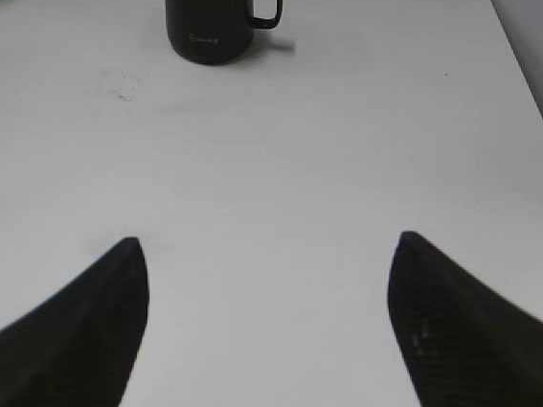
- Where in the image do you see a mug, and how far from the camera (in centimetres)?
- column 208, row 12, 42.3 cm
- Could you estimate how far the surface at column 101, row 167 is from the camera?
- around 39.0 cm
